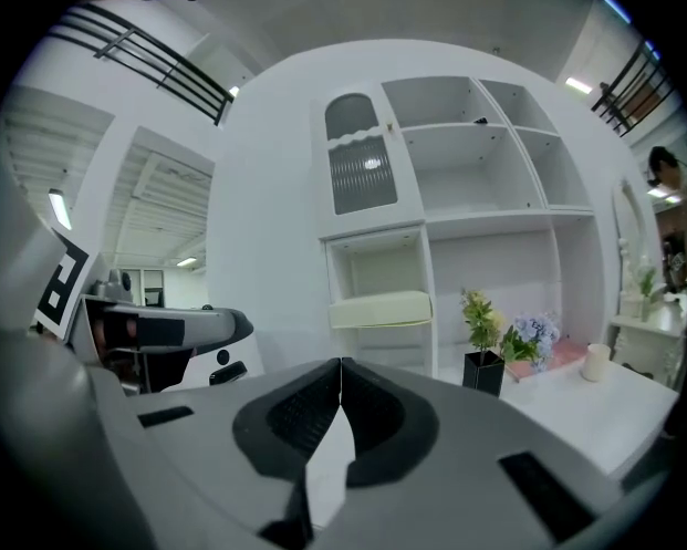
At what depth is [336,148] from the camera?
0.465 m

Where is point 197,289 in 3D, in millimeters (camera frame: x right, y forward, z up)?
(-4577, 4264, -450)

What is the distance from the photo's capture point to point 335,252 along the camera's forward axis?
506 mm

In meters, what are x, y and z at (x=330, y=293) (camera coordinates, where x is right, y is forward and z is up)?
(-0.038, 0.472, -0.054)

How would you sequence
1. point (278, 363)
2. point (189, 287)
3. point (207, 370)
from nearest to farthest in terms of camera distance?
point (207, 370) < point (278, 363) < point (189, 287)

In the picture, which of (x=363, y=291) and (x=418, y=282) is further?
(x=363, y=291)

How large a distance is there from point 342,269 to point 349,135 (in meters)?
0.448

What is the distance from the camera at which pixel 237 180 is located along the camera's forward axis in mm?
993

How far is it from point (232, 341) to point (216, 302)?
2.364 ft

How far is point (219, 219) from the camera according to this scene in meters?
1.042

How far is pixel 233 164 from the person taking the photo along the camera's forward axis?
1030 mm

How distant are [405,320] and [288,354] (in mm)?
708

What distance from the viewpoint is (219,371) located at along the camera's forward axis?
43.3 centimetres

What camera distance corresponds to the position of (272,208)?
0.860 meters

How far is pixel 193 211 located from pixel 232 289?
2.274 metres

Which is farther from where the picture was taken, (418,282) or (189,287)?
(189,287)

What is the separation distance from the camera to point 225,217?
1.018m

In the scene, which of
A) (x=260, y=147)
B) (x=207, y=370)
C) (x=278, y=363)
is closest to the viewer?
(x=207, y=370)

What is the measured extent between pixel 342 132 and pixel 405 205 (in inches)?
13.57

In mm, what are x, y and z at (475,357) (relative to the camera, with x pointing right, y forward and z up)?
(385, 386, -243)

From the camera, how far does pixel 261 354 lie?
873mm

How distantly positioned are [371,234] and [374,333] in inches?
16.07

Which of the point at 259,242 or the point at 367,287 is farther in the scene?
the point at 259,242
